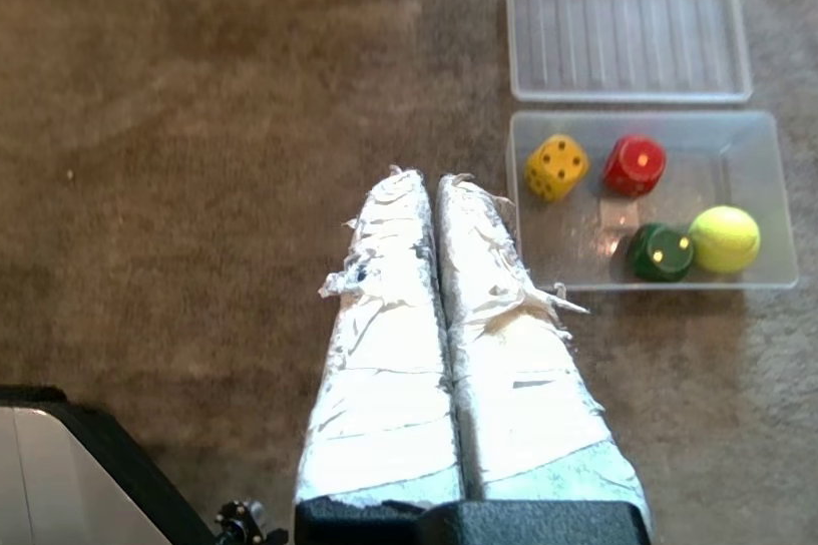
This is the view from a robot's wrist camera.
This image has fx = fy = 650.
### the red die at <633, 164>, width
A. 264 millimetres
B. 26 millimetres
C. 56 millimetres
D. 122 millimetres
C

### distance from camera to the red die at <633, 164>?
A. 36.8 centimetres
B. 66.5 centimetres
B

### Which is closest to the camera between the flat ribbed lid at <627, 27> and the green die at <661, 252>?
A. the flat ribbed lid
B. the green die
B

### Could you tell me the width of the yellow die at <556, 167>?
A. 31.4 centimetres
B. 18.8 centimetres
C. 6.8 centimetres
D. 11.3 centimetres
C

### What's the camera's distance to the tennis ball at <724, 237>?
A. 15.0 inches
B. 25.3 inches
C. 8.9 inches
B

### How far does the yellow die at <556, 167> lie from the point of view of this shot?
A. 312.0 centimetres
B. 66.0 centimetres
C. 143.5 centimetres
B

